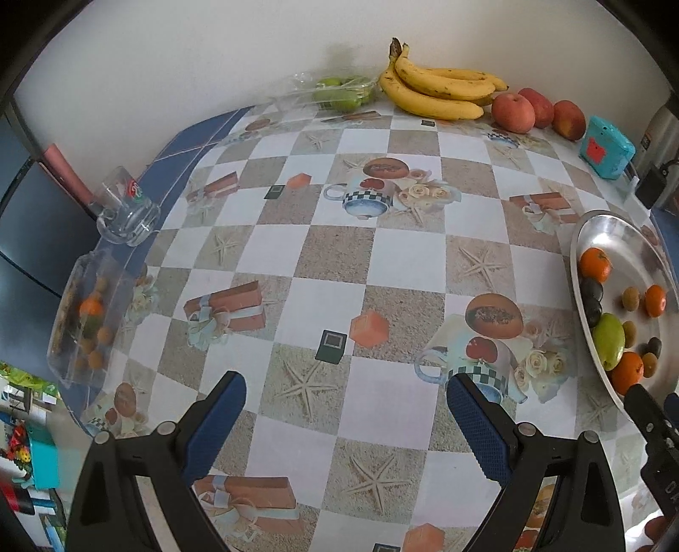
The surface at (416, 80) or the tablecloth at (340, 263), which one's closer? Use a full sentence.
Comparing how far the tablecloth at (340, 263) and the surface at (416, 80) are from the camera, the nearer is the tablecloth at (340, 263).
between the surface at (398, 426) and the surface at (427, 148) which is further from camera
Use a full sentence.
When the surface at (398, 426) and the surface at (427, 148) are compared by camera distance, the farther is the surface at (427, 148).
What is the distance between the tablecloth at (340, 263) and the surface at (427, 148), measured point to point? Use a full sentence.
The distance of the tablecloth at (340, 263) from the surface at (427, 148) is about 7.8 in.
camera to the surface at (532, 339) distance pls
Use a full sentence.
The camera is separated from the surface at (532, 339) by 6.8 in.
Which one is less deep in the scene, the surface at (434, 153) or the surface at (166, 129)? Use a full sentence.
Comparing the surface at (434, 153) with the surface at (166, 129), the nearer to the camera is the surface at (434, 153).
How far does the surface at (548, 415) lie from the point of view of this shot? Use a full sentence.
The depth of the surface at (548, 415) is 5.6 in.
